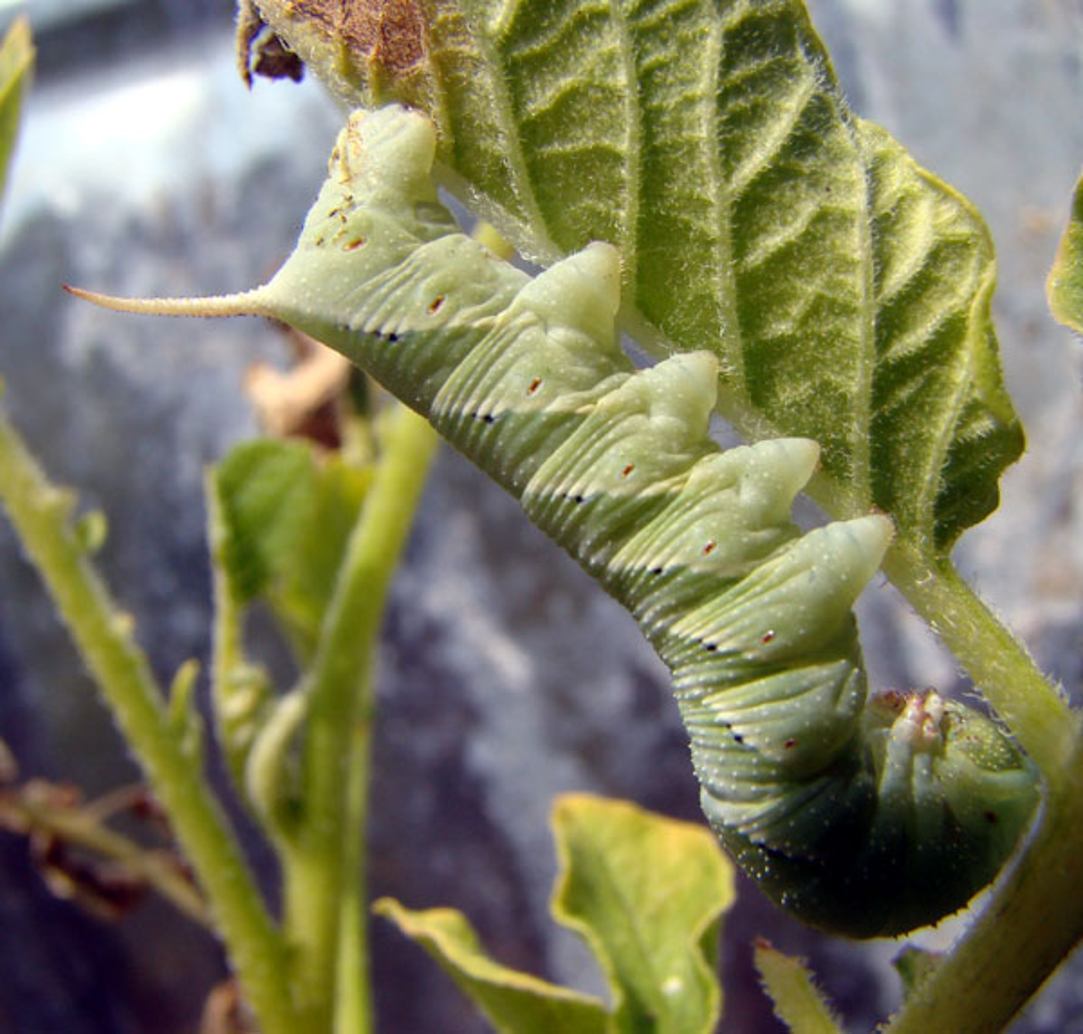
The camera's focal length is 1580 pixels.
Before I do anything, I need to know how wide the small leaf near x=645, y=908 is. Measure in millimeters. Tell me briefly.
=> roughly 12 mm
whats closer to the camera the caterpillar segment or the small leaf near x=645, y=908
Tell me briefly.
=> The caterpillar segment is nearer.
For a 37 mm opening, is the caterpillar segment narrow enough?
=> Yes
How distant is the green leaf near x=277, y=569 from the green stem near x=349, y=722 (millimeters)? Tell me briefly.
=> About 14 mm.
